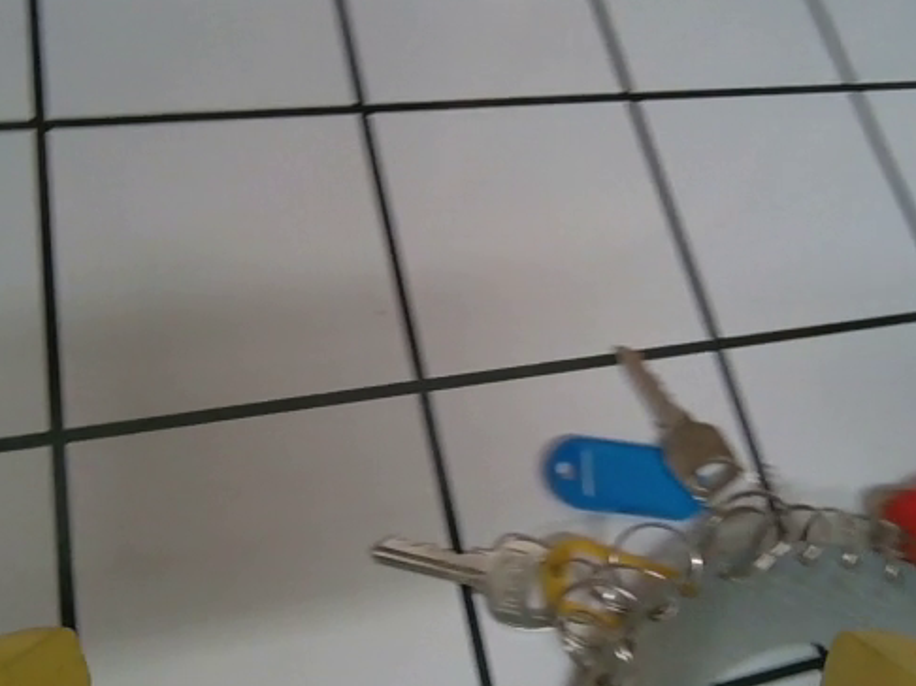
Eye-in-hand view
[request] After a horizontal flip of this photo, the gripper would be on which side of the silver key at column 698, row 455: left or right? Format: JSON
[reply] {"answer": "right"}
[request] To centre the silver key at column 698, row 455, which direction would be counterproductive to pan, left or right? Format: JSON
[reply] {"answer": "left"}
